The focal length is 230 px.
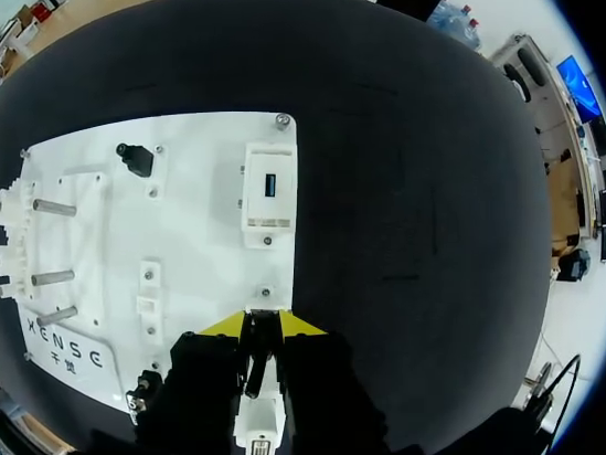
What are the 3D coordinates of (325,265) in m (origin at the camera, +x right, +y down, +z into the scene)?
(0.015, 0.025, 0.150)

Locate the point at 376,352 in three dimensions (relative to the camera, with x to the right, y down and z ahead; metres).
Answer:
(0.059, 0.094, 0.153)

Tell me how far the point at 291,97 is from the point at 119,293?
19.0 cm

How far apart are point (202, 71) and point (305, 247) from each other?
163 millimetres

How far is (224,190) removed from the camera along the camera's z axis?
13.7cm

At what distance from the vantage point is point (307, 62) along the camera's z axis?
16.0cm

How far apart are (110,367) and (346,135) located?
26.0cm

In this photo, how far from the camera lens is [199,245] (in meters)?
0.132

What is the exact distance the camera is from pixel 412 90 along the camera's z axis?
17.4 centimetres

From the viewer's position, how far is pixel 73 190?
11.4 cm

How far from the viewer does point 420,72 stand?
0.588 feet

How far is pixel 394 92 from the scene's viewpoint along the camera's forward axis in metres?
0.170

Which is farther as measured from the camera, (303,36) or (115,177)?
(303,36)

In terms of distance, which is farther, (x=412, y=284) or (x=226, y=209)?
(x=412, y=284)

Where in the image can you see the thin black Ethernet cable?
(256, 377)

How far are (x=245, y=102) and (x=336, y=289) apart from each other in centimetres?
14.7

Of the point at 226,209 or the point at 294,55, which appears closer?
the point at 226,209

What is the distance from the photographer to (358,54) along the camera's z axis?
0.555 ft
